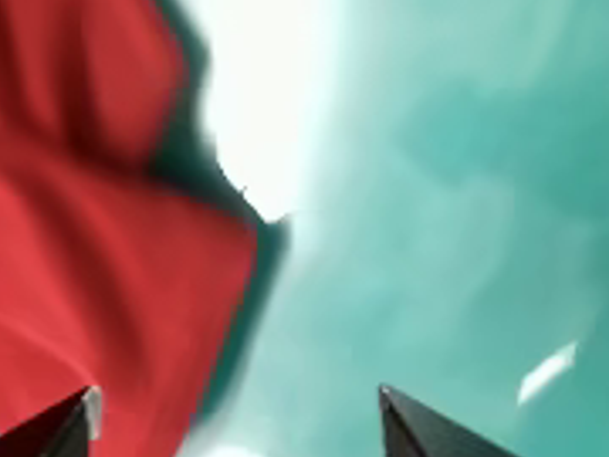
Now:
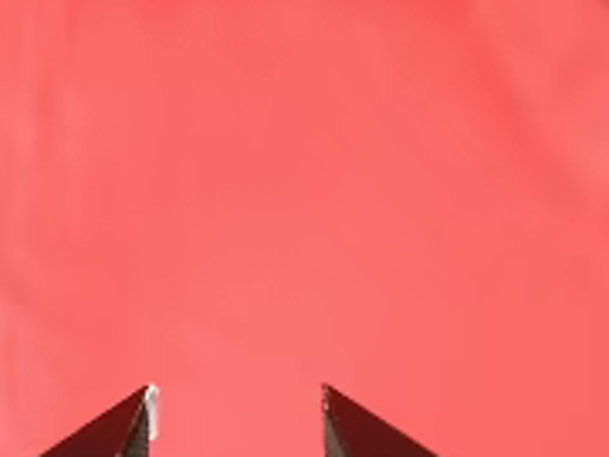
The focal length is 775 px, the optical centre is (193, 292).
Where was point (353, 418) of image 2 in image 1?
on the gripper
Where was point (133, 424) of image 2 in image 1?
on the gripper
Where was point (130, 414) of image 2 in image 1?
on the gripper
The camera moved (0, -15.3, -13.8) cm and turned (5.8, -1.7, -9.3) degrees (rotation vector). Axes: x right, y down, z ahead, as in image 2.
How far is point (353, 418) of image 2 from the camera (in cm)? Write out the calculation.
Same point in image 1: it moves with the camera, so can't triangulate
Depth by eye: about 14.6 cm
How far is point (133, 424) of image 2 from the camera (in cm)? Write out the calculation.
Same point in image 1: it moves with the camera, so can't triangulate
Depth by eye: about 14.5 cm
